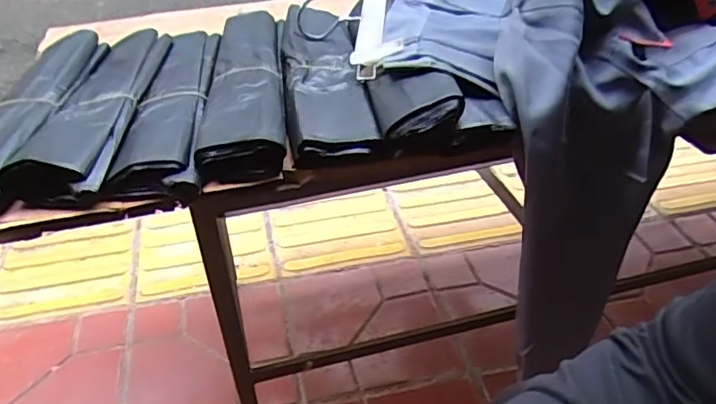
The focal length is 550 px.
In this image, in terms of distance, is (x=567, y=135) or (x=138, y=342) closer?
(x=567, y=135)

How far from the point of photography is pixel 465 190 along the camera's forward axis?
141.6 centimetres

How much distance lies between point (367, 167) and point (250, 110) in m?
0.130

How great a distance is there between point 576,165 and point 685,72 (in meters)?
0.154

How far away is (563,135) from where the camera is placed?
22.10 inches

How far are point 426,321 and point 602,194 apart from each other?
23.14 inches

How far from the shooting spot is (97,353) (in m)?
1.020

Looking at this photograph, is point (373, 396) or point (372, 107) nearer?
point (372, 107)

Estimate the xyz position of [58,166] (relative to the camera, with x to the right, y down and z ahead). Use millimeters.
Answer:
(-268, -32, 482)

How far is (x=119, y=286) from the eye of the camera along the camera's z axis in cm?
114.5

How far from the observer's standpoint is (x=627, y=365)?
329 millimetres

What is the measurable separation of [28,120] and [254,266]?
68.5 centimetres

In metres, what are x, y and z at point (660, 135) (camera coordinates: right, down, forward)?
(0.315, -0.069, 0.595)

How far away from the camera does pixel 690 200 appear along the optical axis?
1530 millimetres

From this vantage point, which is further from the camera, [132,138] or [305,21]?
[305,21]

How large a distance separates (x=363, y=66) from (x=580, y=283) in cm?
36.8

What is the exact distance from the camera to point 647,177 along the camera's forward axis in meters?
0.615

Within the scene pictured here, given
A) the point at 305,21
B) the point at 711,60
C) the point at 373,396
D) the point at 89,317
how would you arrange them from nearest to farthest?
the point at 711,60 → the point at 305,21 → the point at 373,396 → the point at 89,317

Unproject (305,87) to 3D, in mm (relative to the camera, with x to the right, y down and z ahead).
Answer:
(-58, -125, 605)

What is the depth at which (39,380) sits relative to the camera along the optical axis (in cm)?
97.8

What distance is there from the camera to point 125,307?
3.596 feet

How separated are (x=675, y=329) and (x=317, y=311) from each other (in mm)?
841

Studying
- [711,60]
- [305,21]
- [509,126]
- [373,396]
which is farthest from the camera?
[373,396]
